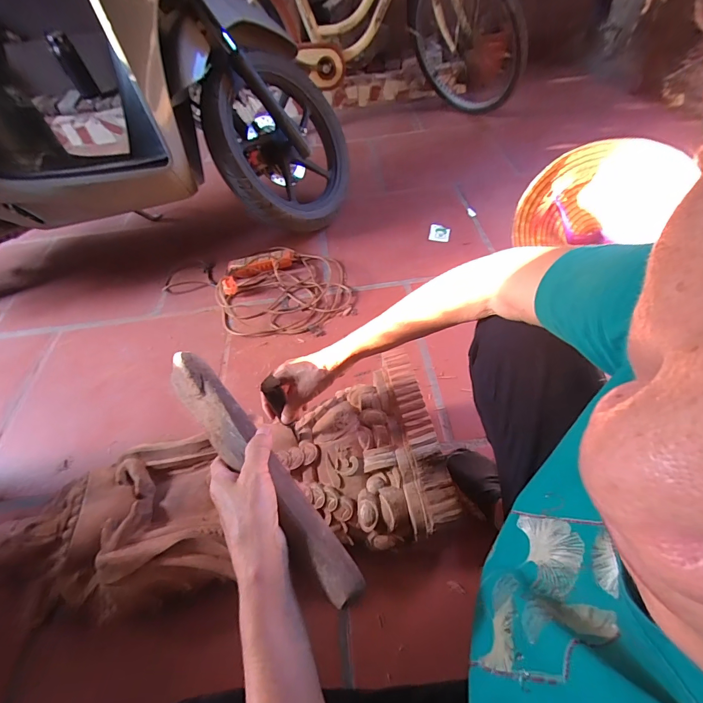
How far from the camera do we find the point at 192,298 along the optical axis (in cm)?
110.2

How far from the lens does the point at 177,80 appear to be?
0.864 m

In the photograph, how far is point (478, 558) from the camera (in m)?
0.615

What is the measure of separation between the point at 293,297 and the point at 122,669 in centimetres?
82.9

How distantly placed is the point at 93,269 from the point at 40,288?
0.562ft

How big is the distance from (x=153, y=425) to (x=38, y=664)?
1.409 ft

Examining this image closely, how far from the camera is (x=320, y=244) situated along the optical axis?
4.097 feet

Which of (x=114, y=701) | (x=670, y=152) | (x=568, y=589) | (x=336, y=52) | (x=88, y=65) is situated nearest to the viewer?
(x=568, y=589)

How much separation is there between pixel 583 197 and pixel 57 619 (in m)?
1.503

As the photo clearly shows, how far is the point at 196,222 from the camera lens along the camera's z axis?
1.228 m

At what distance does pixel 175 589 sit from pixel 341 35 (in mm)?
1972

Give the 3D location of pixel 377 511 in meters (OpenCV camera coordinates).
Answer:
(0.035, 0.222, 0.507)

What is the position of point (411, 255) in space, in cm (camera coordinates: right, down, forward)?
(19.2, -30.6, 117.0)

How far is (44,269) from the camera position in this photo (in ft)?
4.002

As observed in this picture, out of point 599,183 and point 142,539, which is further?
point 599,183

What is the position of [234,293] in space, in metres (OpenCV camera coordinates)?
(-0.343, -0.170, 1.076)

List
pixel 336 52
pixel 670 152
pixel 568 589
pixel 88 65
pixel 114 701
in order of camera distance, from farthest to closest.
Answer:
1. pixel 88 65
2. pixel 336 52
3. pixel 670 152
4. pixel 114 701
5. pixel 568 589

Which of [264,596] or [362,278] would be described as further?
[362,278]

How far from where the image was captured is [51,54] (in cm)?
156.8

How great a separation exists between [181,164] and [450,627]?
113.9cm

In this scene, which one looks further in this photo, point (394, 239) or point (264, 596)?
point (394, 239)

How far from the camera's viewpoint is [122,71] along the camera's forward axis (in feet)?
2.658

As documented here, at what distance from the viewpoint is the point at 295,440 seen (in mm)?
580
